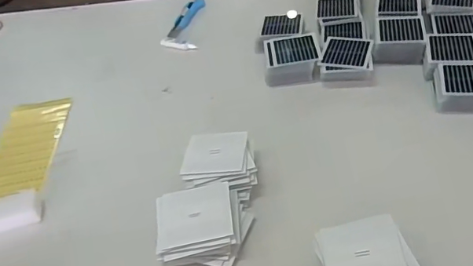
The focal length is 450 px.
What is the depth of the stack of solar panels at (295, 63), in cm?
87.3
